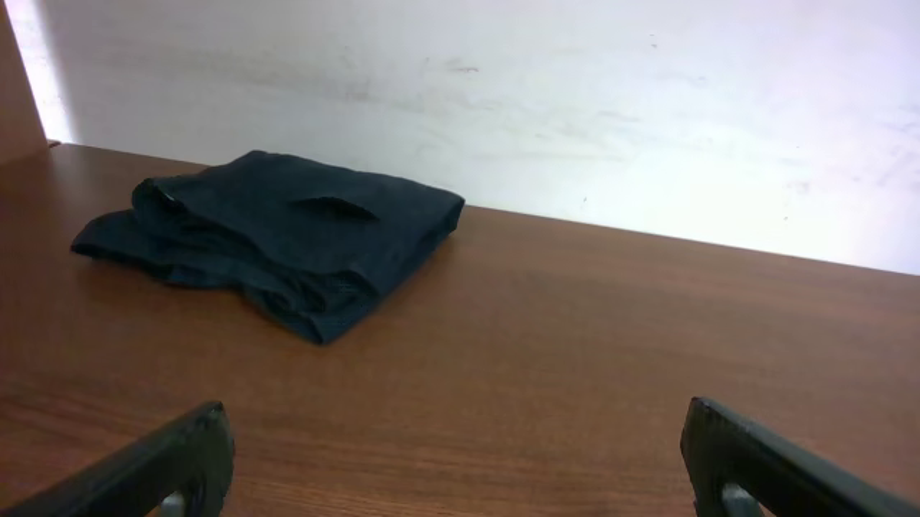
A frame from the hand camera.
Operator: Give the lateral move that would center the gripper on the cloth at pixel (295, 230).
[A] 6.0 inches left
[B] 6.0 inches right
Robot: [A] 6.0 inches left
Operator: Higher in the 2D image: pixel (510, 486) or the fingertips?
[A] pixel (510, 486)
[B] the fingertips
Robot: [B] the fingertips
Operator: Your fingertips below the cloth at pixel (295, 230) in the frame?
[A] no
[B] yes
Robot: [B] yes
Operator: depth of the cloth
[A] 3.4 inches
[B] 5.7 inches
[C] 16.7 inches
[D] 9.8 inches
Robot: [C] 16.7 inches
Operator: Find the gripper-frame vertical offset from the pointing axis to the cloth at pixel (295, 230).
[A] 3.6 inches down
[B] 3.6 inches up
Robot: [A] 3.6 inches down
